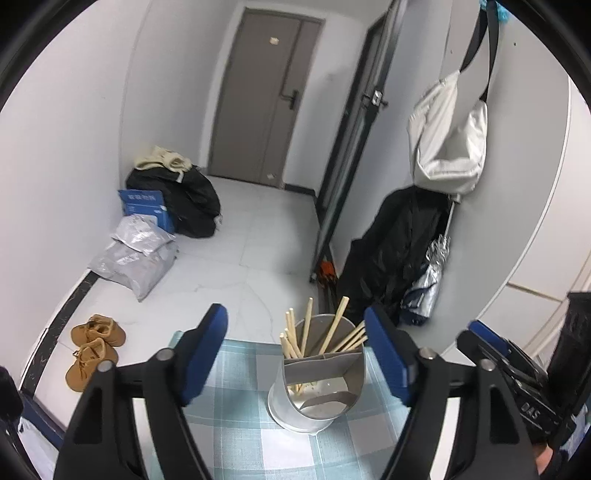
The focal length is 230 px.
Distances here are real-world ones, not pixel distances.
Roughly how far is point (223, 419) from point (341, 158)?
197.5 cm

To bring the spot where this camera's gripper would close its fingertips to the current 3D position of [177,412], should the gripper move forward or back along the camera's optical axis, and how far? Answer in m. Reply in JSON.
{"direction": "back", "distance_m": 0.082}

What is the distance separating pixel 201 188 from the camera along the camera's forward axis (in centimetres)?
116.4

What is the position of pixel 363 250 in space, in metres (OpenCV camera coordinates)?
(0.211, -0.006, 0.686)

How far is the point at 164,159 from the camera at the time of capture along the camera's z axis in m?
1.037

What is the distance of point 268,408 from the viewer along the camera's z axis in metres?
0.304

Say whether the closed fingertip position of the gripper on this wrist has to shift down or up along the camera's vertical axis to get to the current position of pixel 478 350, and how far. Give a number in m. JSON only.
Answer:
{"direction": "down", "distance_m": 0.040}

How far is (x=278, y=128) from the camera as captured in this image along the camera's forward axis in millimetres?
2112

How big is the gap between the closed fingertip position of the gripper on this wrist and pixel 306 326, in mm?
143

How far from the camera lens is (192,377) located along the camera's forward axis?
68 mm

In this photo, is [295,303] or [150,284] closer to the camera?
[150,284]

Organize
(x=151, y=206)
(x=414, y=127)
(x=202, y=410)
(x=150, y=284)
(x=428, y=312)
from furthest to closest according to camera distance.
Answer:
(x=151, y=206)
(x=150, y=284)
(x=428, y=312)
(x=414, y=127)
(x=202, y=410)

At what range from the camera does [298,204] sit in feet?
7.249

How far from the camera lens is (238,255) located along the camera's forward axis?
1320 millimetres

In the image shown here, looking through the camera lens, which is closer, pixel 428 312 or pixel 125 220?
pixel 428 312

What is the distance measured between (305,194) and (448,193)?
2.175 m

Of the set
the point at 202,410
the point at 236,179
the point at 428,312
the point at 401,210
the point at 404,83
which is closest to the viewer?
the point at 202,410

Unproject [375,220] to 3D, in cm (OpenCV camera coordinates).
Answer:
(24.4, -9.4, 66.1)

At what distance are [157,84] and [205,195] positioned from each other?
820 millimetres

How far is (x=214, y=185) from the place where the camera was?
2.130 meters

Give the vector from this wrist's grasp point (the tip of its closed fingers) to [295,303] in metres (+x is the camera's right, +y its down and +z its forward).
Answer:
(0.002, 0.221, 0.985)

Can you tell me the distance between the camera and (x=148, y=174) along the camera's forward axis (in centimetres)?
97.4

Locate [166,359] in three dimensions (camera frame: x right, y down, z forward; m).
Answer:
(-0.049, 0.041, 0.069)

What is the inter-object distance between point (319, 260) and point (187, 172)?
0.869 m

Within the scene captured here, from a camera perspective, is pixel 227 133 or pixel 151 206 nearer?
pixel 151 206

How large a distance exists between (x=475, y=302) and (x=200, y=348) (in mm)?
511

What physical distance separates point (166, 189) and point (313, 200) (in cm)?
165.4
